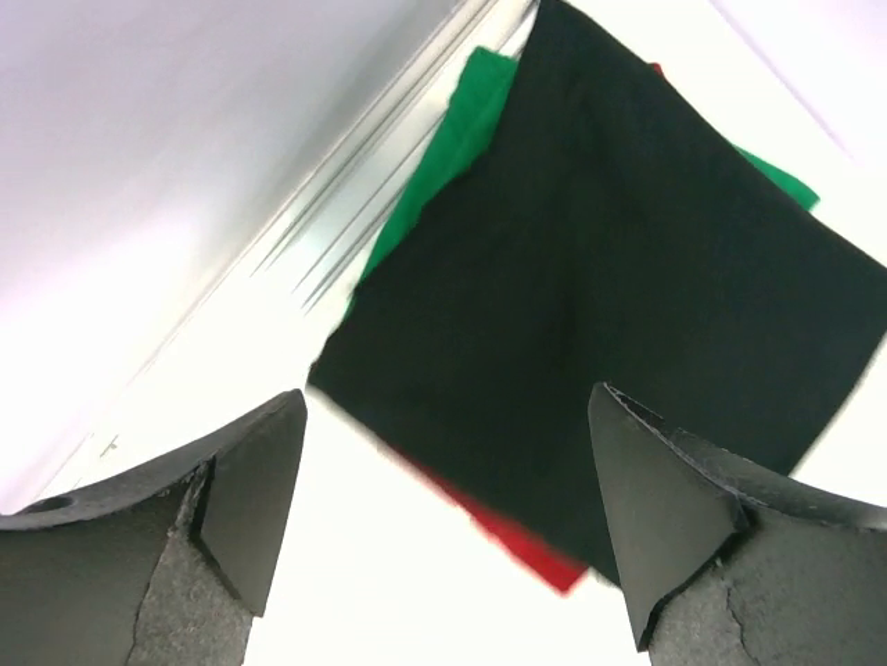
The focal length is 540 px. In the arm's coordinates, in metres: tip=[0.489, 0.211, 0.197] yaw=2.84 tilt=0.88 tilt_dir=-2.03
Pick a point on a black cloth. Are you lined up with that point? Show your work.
Black cloth: pixel (611, 246)
Where the gripper would land if lowered straight down: (400, 366)
Error right in the image ~ 0.111 m
Error up in the image ~ 0.063 m
Image right, in the arm's axes = (cos(yaw), sin(yaw)) = (cos(2.84), sin(2.84)) = (-0.955, 0.297)
Image up, in the arm's axes = (-sin(yaw), cos(yaw)) = (-0.297, -0.955)
Move = error right * image right + error up * image up = 0.111 * (-0.955, 0.297) + 0.063 * (-0.297, -0.955) = (-0.125, -0.027) m
Target = tip + move = (0.489, 0.211) + (-0.125, -0.027) = (0.364, 0.184) m
Distance to move = sqrt((-0.125)**2 + (-0.027)**2) = 0.128 m
Lined up (within 0.02 m)? 0.128 >= 0.02, so no
